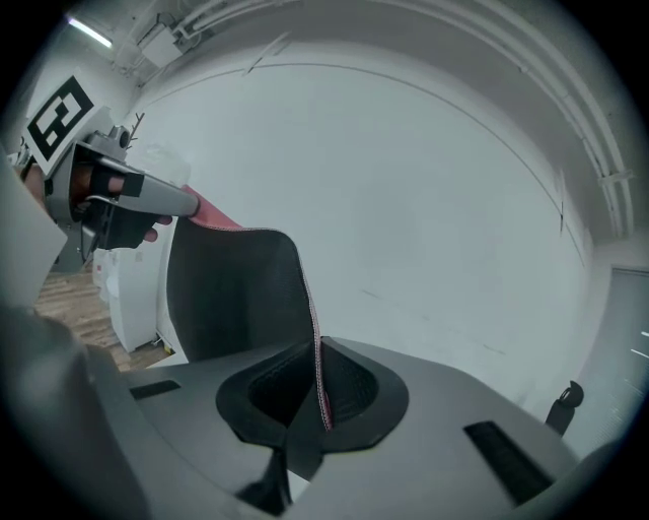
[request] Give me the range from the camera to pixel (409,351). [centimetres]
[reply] about 54.3 centimetres
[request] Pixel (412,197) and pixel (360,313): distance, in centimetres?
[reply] about 48.8 centimetres
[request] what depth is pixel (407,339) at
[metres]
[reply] about 0.542 metres
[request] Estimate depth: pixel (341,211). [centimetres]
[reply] about 55.7 centimetres
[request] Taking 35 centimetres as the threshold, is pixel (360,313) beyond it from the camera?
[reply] yes
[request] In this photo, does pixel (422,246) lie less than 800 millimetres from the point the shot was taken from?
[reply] yes
